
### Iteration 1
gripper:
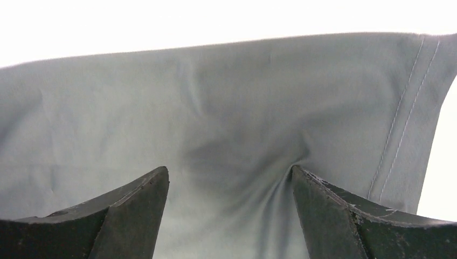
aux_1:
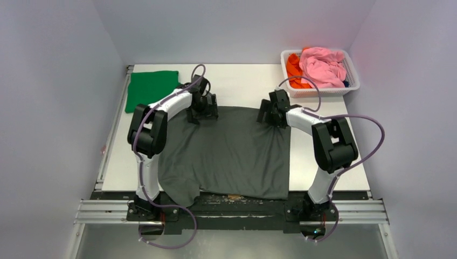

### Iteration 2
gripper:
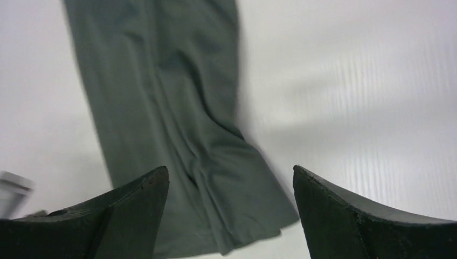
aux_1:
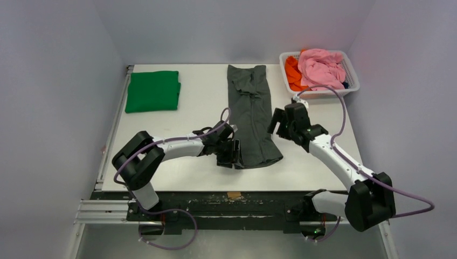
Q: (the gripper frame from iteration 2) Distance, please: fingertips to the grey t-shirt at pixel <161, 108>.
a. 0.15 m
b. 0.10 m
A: a
